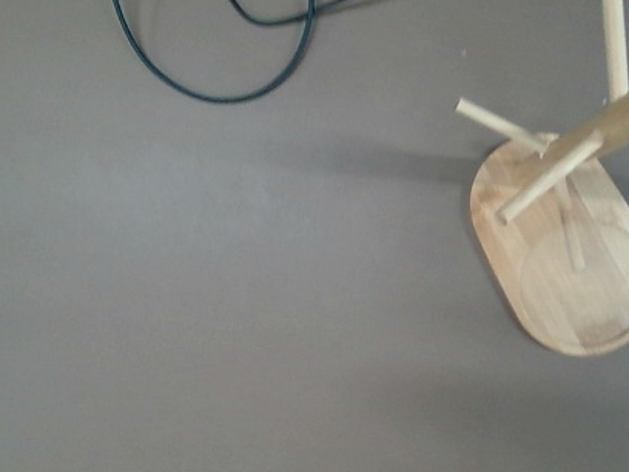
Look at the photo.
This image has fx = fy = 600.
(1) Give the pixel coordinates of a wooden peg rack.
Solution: (578, 236)
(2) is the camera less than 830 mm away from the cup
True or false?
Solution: I can't tell, because I don't see any cup.
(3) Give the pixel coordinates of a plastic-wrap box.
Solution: This image doesn't seem to have a plastic-wrap box in it.
